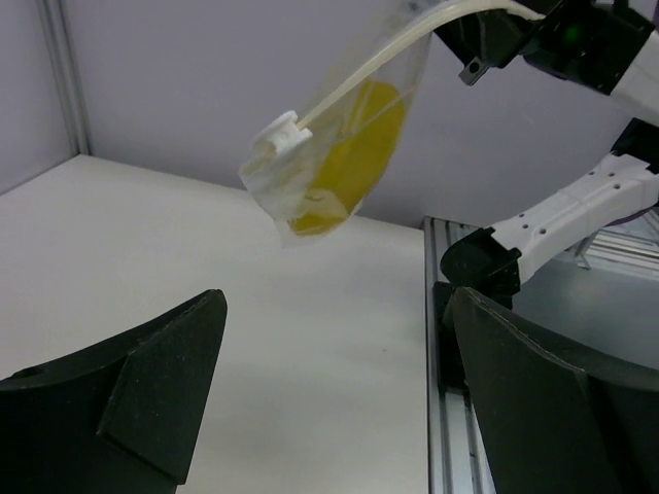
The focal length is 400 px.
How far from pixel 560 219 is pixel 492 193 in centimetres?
32.2

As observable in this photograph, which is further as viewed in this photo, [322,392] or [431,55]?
[431,55]

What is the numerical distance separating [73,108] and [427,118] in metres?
0.68

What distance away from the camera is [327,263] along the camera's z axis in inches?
25.11

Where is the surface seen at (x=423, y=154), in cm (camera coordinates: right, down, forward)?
(16.4, -17.1, 74.2)

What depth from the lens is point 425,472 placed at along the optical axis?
39.2 cm

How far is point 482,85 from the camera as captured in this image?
66.3cm

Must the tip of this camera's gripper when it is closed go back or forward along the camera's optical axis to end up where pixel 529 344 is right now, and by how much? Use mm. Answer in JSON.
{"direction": "back", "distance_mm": 58}

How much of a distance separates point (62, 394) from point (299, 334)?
0.45 metres

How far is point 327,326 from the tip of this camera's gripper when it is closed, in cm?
38.9

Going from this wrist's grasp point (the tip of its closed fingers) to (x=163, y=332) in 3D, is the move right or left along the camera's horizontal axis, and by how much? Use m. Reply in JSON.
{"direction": "left", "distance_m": 0.044}

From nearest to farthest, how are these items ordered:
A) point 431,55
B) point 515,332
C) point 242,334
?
point 515,332, point 242,334, point 431,55

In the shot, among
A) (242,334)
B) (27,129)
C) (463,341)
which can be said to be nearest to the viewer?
(463,341)

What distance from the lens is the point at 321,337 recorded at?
0.51m

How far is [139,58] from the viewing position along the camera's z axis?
0.71 m

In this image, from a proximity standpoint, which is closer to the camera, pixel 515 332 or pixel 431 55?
pixel 515 332

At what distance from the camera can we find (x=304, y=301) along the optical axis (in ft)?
1.83

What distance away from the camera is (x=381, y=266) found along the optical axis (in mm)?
656

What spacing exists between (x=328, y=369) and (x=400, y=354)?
98 millimetres

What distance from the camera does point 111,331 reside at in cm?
46.6

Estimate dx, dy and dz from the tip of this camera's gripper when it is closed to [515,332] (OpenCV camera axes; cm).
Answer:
(4.4, 0.2, -5.1)

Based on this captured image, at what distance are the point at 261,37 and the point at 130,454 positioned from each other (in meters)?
0.71

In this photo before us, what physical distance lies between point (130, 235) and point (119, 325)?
19.1 cm

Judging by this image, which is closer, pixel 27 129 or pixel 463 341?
pixel 463 341

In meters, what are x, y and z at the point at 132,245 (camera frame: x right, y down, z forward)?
(-0.302, -0.003, 0.597)

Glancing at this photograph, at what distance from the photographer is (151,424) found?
9.3 cm

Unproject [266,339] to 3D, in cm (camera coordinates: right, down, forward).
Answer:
(-8.4, 11.3, 49.5)
